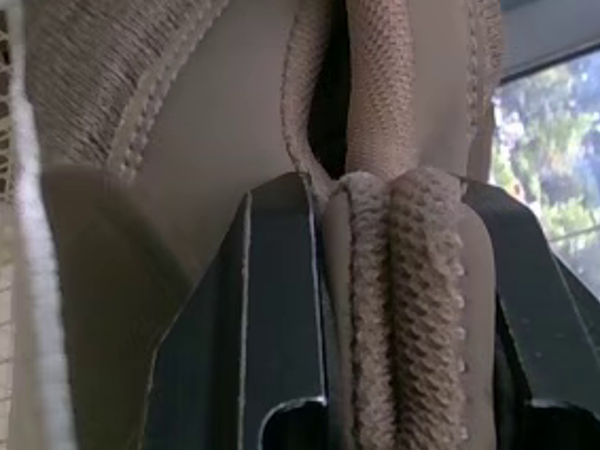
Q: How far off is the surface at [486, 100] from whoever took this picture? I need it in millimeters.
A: In this image, the depth of the surface at [486, 100] is roughly 115 mm.
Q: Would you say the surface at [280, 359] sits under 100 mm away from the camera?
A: yes
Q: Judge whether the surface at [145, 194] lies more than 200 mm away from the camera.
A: no
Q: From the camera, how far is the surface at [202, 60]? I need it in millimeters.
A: The z-distance from the camera to the surface at [202, 60] is 112 mm.
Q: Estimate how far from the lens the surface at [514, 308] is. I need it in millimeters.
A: The camera is separated from the surface at [514, 308] by 68 mm.
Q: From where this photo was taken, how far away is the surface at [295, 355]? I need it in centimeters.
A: In this image, the depth of the surface at [295, 355] is roughly 6.4 cm.
